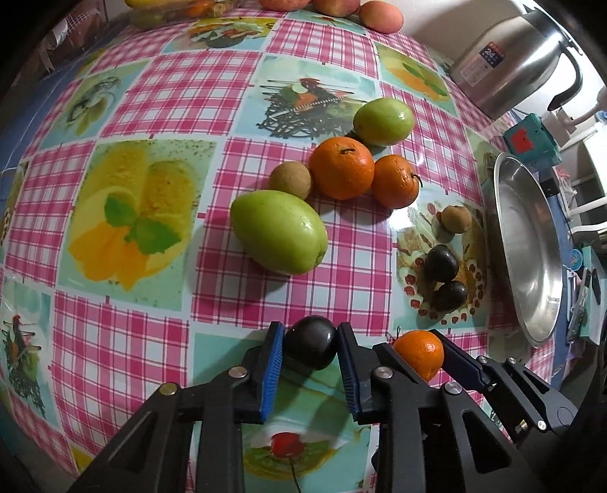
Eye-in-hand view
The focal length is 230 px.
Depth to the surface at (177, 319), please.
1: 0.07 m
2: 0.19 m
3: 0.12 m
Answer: 3
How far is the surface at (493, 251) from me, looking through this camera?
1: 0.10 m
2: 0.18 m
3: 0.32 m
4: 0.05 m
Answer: 2
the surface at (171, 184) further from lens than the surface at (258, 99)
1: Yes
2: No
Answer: 2
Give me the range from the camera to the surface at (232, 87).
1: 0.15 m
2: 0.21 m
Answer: 1
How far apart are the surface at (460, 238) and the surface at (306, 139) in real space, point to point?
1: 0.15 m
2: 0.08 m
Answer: 1
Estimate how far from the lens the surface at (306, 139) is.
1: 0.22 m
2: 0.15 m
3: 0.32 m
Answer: 2
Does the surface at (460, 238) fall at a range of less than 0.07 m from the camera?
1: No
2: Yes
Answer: 1
